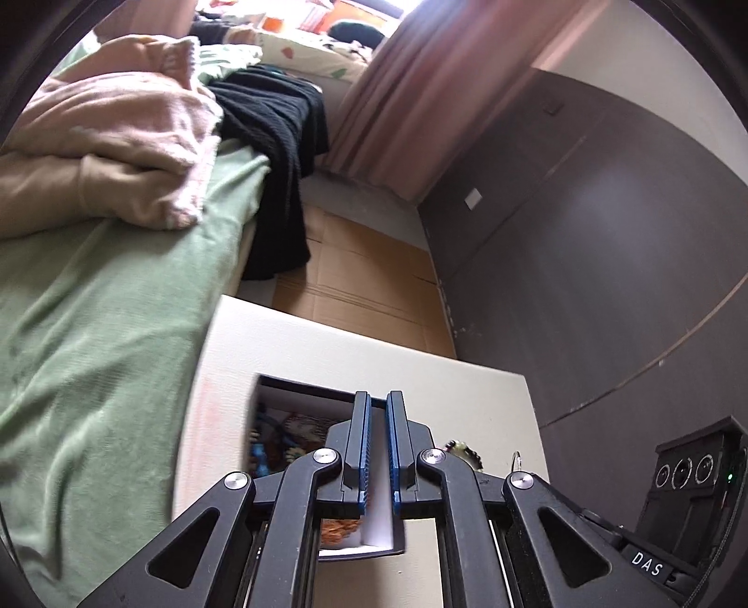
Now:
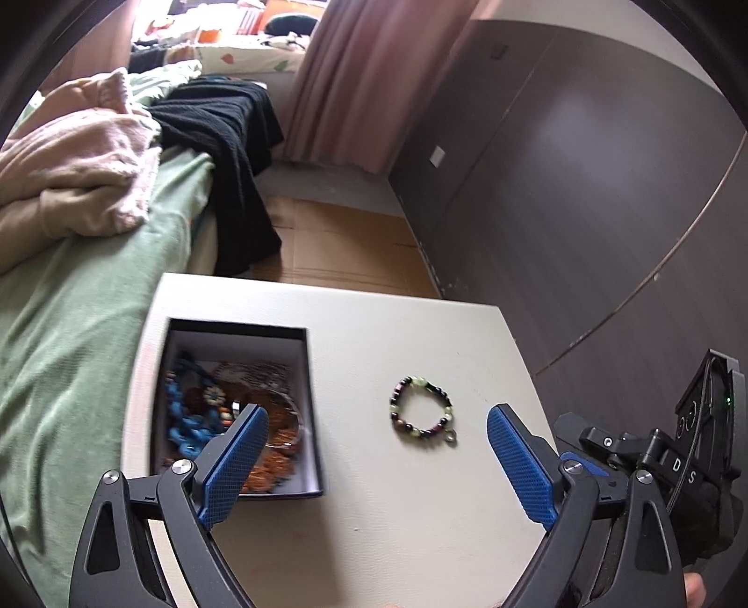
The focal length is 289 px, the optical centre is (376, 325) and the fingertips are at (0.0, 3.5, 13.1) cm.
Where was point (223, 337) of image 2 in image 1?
[300, 396]
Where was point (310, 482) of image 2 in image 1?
[378, 539]
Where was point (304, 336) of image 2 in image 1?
[383, 404]
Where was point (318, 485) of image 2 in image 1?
[392, 542]
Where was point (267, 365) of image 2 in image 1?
[329, 420]
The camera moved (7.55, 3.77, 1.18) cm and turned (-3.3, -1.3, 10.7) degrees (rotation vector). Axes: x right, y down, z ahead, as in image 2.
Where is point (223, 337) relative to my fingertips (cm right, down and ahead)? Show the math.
Match in image 1: (300, 396)
Lens distortion: too large to triangulate
Depth by eye: about 18.5 cm
Right of the camera: about -10.9 cm
Down from the camera: about 0.9 cm
Offset = (right, down, depth) - fingertips = (-10.9, 0.9, 18.5) - (0.0, 3.5, 13.1) = (-10.9, -2.6, 5.4) cm
Between the fingers? no
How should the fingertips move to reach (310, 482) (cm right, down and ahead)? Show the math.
Match in image 1: (378, 539)
Lens distortion: too large to triangulate
Depth by eye: about 16.1 cm
Right of the camera: about -4.2 cm
Down from the camera: about 10.1 cm
Offset = (right, down, depth) - fingertips = (-4.2, 10.1, 16.1) - (0.0, 3.5, 13.1) = (-4.2, 6.6, 3.0) cm
Between the fingers? no
